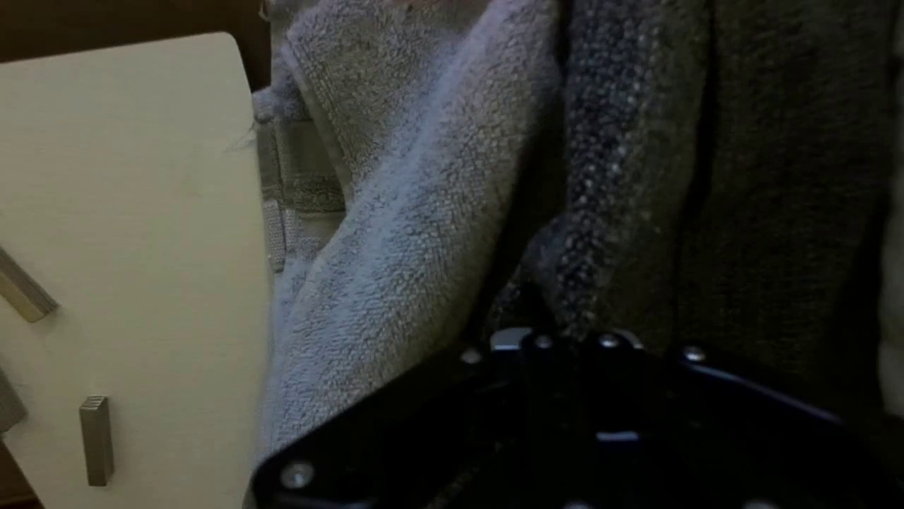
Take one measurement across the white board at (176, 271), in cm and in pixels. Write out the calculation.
Real size ~ 12.8 cm
Edges: (25, 271), (266, 271)
Size in the image = 266 - 25 = 241 px
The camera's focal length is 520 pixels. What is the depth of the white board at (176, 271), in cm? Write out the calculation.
Distance from the camera = focal length * real size / size in the image = 520 * 12.8 / 241 = 27.6 cm
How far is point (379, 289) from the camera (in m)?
0.18
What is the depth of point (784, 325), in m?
0.24
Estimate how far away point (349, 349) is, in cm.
17.7
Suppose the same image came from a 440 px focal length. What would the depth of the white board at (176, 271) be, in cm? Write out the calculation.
Distance from the camera = focal length * real size / size in the image = 440 * 12.8 / 241 = 23.4 cm
